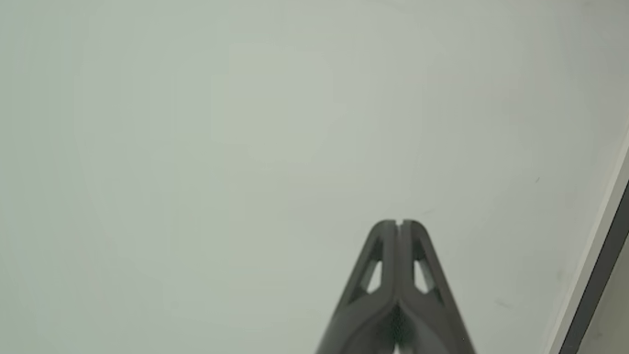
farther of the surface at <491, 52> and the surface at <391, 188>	surface at <391, 188>
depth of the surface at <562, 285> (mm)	774
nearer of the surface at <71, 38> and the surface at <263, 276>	surface at <71, 38>
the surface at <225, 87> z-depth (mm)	670
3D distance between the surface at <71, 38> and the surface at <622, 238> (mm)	896
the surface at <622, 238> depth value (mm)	702
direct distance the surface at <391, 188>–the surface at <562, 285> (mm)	398
